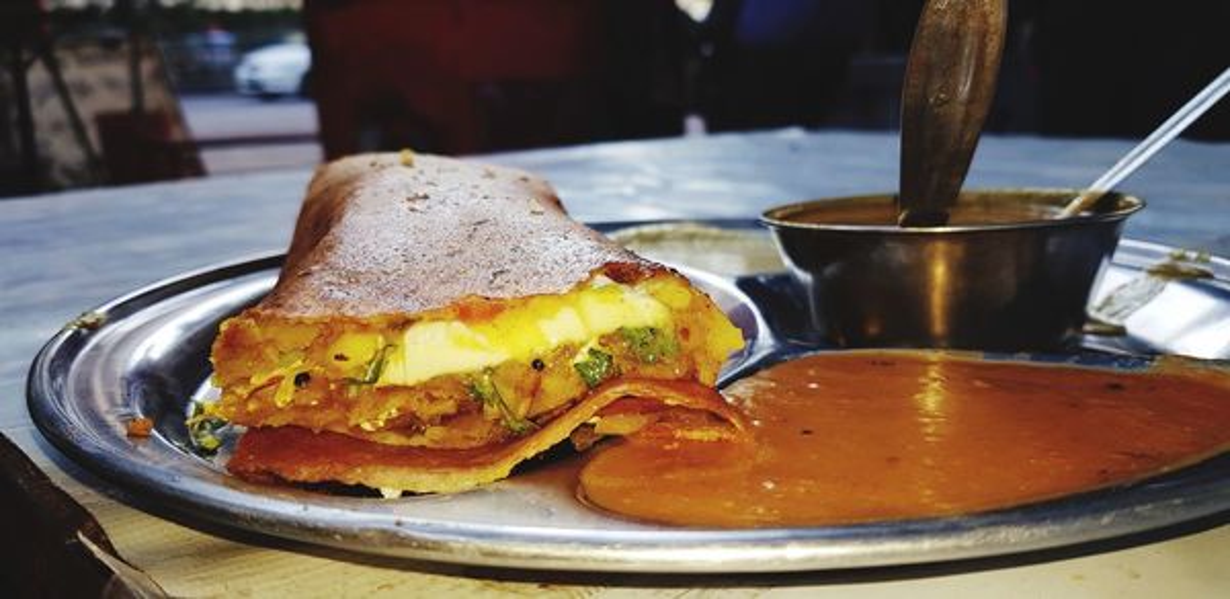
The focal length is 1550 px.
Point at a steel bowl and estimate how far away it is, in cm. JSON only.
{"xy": [952, 267], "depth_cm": 33.2}
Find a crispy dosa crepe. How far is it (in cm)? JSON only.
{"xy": [456, 333], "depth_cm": 28.1}
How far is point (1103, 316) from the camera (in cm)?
36.3
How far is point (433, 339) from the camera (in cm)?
28.0
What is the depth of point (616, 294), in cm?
29.3
